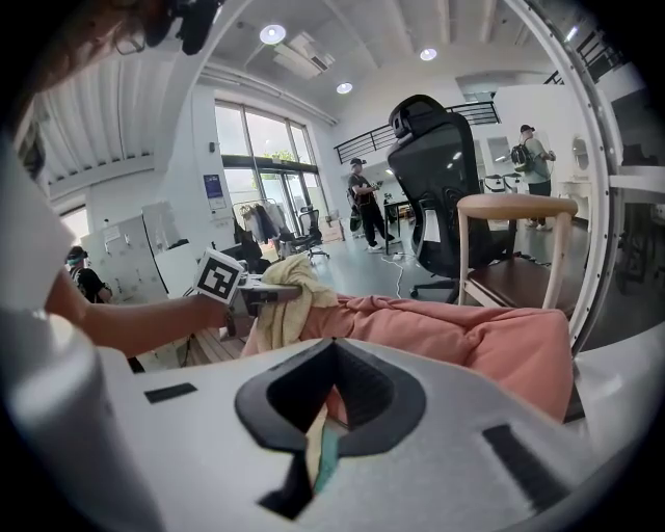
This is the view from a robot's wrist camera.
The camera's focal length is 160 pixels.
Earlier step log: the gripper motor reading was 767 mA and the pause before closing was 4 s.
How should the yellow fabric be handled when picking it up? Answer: Pinch it gently by a loose fold and lift slowly so it doesn't snag.
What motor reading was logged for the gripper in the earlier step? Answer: The logged gripper motor reading was 767 mA.
Report the depth value at the point at (245, 198). Answer: 3.23 m.
which one is more distant the point at (282, 147) or the cloth @ (283, 311) Answer: The point at (282, 147).
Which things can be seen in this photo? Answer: There are office chairs, a wooden armchair, clothes on a rack, tall windows, ceiling lights, a black-and-white marker, yellow and pink fabric, and several people.
Please compare the point at (264, 257) and the point at (263, 241) and say which is nearer to the camera. Answer: The point at (263, 241).
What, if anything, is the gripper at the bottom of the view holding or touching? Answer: Possibly yellow and green cloth
